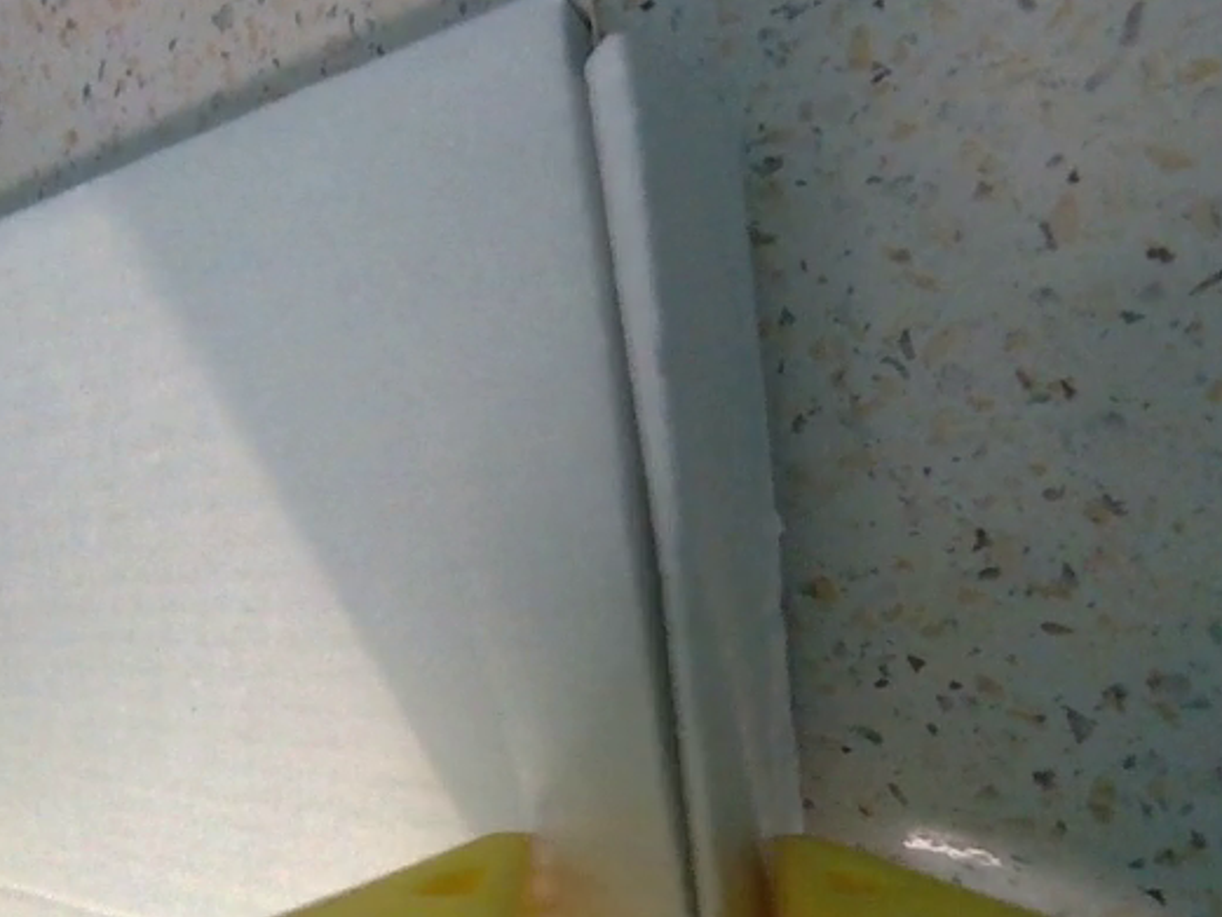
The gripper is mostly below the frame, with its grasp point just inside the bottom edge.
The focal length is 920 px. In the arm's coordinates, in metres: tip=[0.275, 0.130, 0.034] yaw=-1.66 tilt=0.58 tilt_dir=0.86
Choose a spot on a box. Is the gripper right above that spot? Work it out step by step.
Box: at (334, 531)
Where the gripper would land: (650, 882)
Gap right in the picture ≈ -0.044 m
Gap up in the picture ≈ 0.033 m
Picture right, in the arm's axes = (cos(yaw), sin(yaw)) = (cos(-1.66), sin(-1.66)) = (-0.089, -0.996)
Picture up, in the arm's axes = (-sin(yaw), cos(yaw)) = (0.996, -0.089)
Move = gap right × picture right + gap up × picture up = -0.044 × (-0.089, -0.996) + 0.033 × (0.996, -0.089) = (0.037, 0.041) m
Target = tip + move = (0.275, 0.130) + (0.037, 0.041) = (0.312, 0.171) m
Distance to move = √(0.037² + 0.041²) = 0.055 m
Lined up (within 0.02 m)? 0.055 ≥ 0.02, so no
